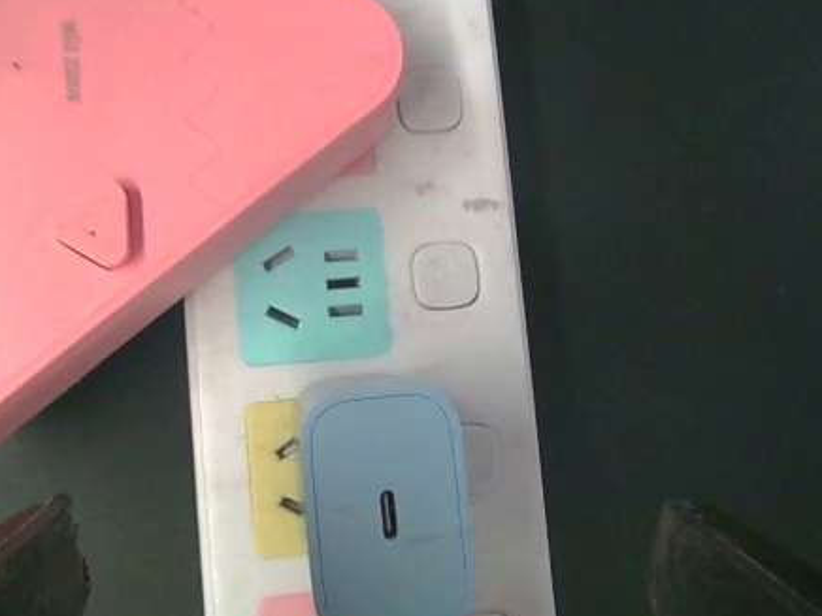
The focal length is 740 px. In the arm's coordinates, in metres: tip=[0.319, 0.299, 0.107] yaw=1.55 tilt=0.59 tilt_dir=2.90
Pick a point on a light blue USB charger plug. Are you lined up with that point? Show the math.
Light blue USB charger plug: pixel (381, 437)
Where the gripper would land: (344, 506)
Offset right in the picture ≈ 0.007 m
Offset up in the picture ≈ 0.011 m
Picture right, in the arm's axes = (cos(yaw), sin(yaw)) = (cos(1.55), sin(1.55)) = (0.021, 1.000)
Picture up, in the arm's axes = (-sin(yaw), cos(yaw)) = (-1.000, 0.021)
Move = offset right × picture right + offset up × picture up = 0.007 × (0.021, 1.000) + 0.011 × (-1.000, 0.021) = (-0.011, 0.007) m
Goal = tip + move = (0.319, 0.299) + (-0.011, 0.007) = (0.308, 0.306) m
Length of the move = √((-0.011)² + 0.007²) = 0.013 m
Lined up (within 0.02 m)? 0.013 < 0.02, so yes
